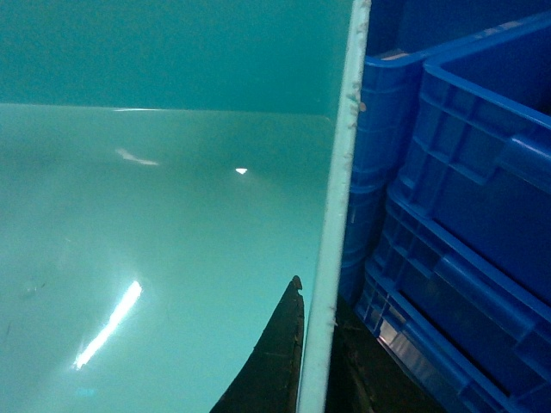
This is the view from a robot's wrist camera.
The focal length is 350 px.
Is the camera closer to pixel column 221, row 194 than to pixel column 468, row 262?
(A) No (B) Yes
(B) Yes
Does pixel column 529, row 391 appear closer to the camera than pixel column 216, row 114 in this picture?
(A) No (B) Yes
(A) No
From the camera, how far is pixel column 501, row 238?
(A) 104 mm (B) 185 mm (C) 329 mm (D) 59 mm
(C) 329 mm
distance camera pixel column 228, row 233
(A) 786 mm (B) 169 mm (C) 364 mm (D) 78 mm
(B) 169 mm
